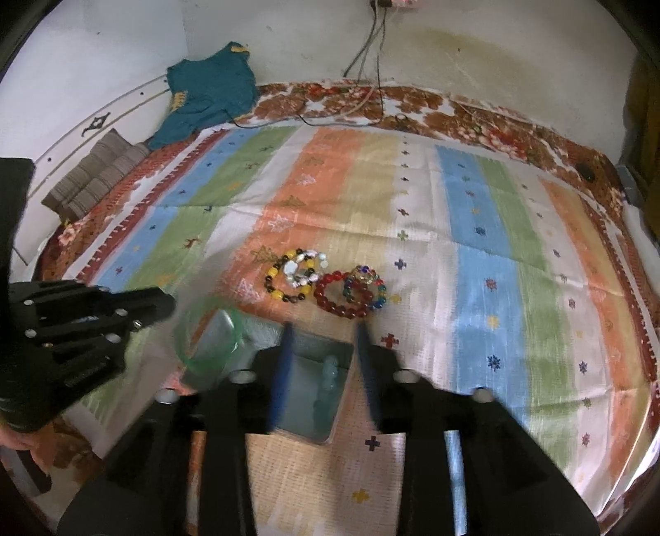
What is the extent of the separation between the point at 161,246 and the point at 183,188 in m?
0.18

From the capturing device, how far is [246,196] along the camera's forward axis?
0.44 meters

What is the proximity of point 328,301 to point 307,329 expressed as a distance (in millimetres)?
43

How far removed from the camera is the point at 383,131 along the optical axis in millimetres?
619

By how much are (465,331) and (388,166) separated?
0.37 meters

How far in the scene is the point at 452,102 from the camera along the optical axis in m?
0.69

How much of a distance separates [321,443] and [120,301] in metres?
0.17

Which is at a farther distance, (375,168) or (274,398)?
(375,168)

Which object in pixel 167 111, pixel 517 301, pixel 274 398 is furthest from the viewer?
pixel 167 111

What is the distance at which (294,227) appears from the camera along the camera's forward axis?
1.284 ft

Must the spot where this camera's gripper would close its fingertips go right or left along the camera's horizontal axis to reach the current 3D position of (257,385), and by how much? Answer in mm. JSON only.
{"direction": "left", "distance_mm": 24}

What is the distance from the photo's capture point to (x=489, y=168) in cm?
52.1

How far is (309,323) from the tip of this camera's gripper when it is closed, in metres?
0.17

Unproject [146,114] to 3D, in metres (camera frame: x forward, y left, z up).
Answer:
(0.701, 0.764, 0.645)

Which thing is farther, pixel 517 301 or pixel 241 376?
pixel 517 301

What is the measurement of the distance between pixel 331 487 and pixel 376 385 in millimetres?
190

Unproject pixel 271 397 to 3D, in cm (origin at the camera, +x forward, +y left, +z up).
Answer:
(6.8, 1.7, -3.8)

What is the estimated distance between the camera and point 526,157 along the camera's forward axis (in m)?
0.57

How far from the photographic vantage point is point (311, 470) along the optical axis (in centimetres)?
18.4

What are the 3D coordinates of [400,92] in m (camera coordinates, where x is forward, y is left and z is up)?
(0.738, -0.260, 0.649)

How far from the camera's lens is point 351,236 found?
0.37m

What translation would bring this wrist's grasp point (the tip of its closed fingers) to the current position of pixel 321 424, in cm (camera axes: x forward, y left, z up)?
(8.4, 0.9, -11.4)

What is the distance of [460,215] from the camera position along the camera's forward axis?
1.318 ft

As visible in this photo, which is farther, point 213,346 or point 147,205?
point 147,205

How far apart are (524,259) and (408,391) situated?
1.352 feet

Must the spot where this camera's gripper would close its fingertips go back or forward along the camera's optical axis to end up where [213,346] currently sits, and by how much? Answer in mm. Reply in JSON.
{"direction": "forward", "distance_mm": 100}

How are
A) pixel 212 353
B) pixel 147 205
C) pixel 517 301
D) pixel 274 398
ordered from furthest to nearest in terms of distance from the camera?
pixel 147 205, pixel 517 301, pixel 212 353, pixel 274 398
